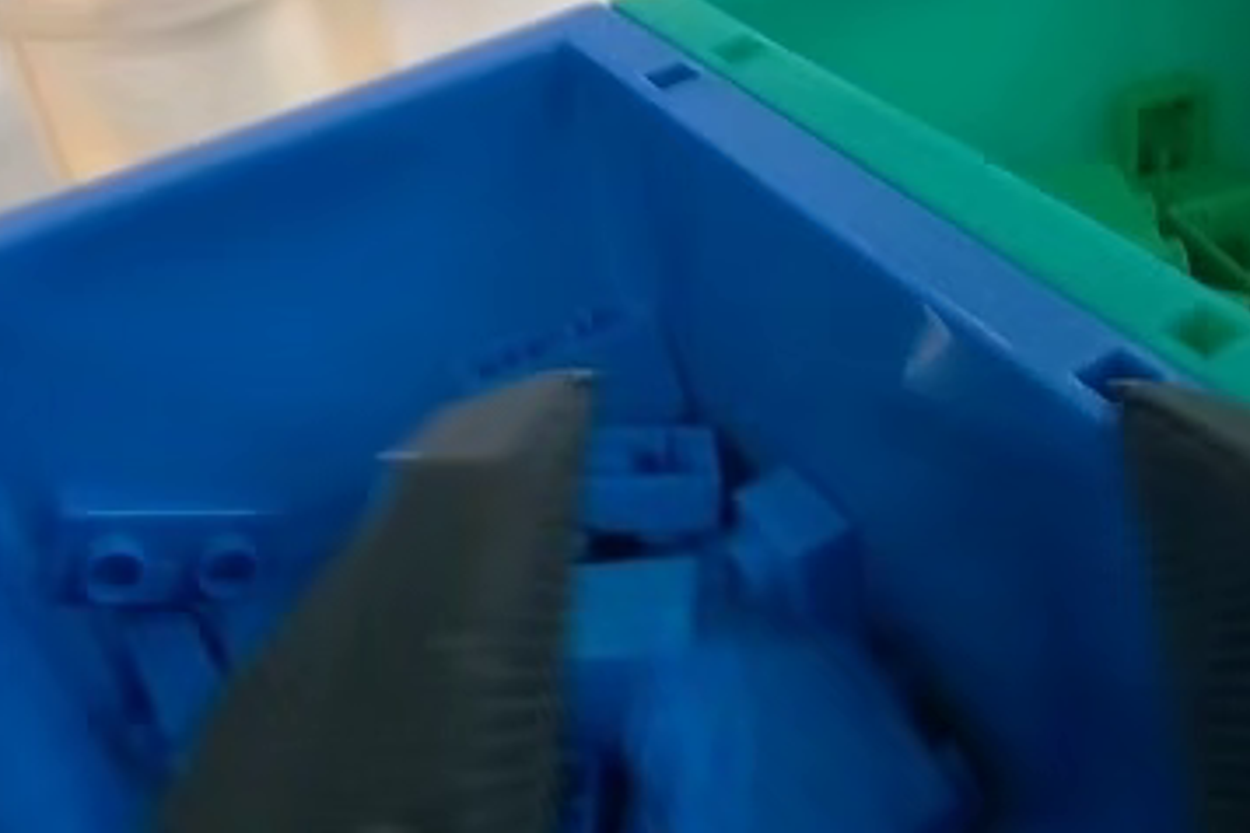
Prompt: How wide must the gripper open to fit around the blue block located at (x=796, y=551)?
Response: 1.8 cm

